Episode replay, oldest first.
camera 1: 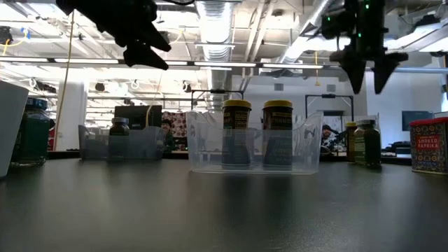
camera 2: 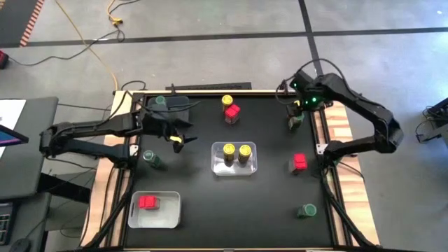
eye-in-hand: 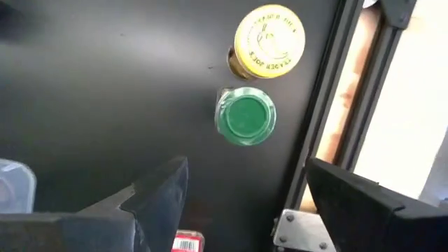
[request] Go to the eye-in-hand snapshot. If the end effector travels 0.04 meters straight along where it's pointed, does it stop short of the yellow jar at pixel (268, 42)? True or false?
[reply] True.
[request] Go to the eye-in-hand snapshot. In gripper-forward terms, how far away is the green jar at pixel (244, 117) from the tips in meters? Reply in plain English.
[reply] Along the tool axis, the green jar at pixel (244, 117) sits beyond the tool tip by 0.070 meters.
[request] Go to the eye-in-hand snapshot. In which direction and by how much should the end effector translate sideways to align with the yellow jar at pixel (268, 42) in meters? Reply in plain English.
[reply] In the left-right direction, the yellow jar at pixel (268, 42) is displaced from the claw by 0.020 meters right.
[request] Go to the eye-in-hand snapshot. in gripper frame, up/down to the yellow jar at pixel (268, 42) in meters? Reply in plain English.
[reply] The vertical component of the yellow jar at pixel (268, 42)'s offset from the gripper axis, in the wrist image, is 0.055 meters up.
